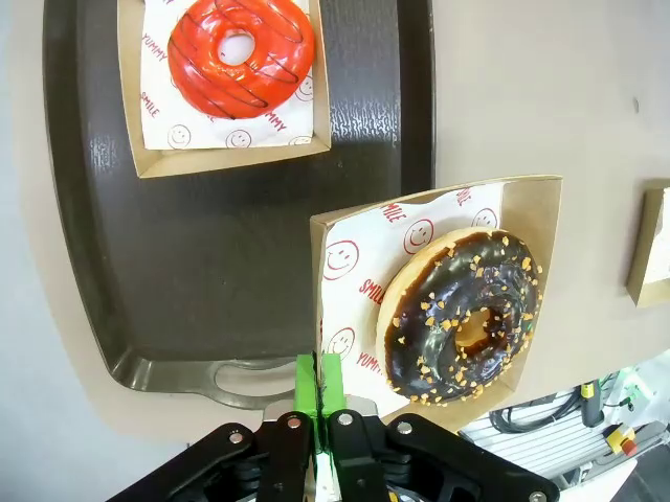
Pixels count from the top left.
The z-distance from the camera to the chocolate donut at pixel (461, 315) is 14.9 cm.
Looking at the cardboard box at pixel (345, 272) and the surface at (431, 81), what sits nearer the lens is the cardboard box at pixel (345, 272).
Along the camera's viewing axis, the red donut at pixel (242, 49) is 21.0 cm out.
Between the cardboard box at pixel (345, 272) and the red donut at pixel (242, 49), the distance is 16.3 cm.
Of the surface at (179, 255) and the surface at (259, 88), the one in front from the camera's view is the surface at (259, 88).
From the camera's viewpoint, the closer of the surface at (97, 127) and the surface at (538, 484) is the surface at (538, 484).
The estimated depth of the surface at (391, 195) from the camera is 28.8 cm.
